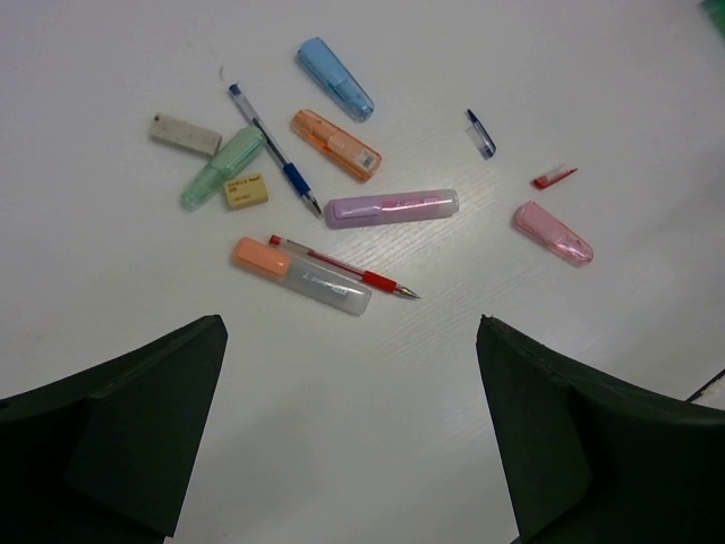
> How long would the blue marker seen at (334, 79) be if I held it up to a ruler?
86 mm
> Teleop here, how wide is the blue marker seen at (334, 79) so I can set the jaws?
29 mm
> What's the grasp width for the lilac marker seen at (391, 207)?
26 mm
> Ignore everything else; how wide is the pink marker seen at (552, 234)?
29 mm
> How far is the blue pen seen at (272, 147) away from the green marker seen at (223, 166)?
46 mm
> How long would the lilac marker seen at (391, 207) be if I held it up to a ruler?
120 mm
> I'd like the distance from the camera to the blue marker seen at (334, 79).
390 mm
